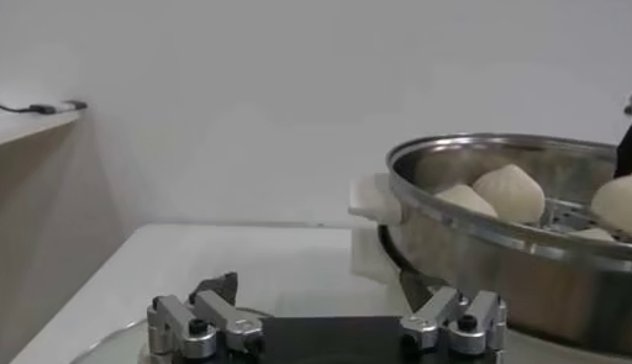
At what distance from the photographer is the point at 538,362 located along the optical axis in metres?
0.273

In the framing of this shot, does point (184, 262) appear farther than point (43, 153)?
No

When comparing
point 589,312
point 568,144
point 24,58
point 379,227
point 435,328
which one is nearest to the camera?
point 435,328

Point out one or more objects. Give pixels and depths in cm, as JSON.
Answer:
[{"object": "pot", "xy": [517, 242], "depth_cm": 25.3}]

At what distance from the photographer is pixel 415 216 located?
316 millimetres

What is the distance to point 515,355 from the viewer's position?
0.279 meters

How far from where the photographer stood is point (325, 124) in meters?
0.685

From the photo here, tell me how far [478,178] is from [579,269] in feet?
0.791

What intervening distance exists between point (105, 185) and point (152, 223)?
0.109m

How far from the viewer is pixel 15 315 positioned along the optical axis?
0.820 meters

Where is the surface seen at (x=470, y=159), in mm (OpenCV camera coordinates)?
(179, -26, 476)

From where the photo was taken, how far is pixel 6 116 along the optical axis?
0.595m

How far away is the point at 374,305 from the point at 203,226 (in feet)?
1.167

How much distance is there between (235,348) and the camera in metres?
0.150

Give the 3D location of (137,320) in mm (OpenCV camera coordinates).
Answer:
(-219, 169, 485)

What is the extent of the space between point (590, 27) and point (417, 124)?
28.9 cm

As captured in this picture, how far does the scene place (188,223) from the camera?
740 millimetres
